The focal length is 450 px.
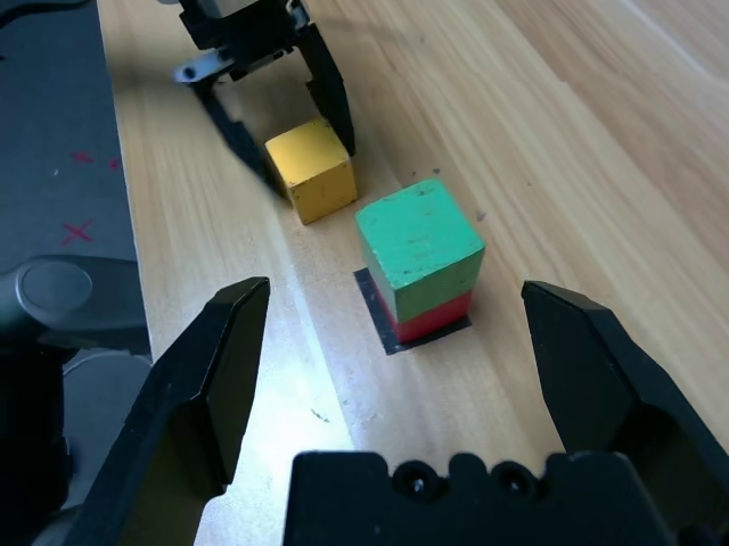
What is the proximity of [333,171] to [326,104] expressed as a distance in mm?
47

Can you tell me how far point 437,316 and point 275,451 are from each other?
0.11 m

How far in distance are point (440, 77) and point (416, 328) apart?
206 mm

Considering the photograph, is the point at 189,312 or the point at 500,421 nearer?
the point at 500,421

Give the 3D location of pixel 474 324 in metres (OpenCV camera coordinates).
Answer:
(0.064, 0.029, 0.248)

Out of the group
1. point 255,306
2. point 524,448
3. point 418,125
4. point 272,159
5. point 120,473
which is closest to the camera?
point 120,473

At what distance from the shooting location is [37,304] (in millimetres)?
404

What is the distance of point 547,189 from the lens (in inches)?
11.09

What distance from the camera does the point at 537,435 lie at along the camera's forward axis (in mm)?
217

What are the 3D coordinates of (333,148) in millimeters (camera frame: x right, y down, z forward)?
(-15, -73, 264)

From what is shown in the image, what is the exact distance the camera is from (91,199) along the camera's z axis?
1.29 meters

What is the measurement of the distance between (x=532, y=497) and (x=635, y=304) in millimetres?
224

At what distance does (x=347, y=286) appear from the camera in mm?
267

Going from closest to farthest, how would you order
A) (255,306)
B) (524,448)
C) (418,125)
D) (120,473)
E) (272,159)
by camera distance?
(120,473), (255,306), (524,448), (272,159), (418,125)

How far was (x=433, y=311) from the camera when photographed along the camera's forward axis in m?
0.22

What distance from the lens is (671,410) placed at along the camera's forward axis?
0.247 feet

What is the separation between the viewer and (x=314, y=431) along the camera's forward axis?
0.23 m

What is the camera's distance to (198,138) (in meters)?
0.33

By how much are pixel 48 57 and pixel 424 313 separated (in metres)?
2.02

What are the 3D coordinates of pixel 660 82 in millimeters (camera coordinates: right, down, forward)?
(210, -132, 309)

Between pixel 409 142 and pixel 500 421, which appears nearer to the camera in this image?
pixel 500 421

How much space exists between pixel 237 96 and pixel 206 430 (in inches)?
12.55

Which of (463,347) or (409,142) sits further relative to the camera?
(409,142)
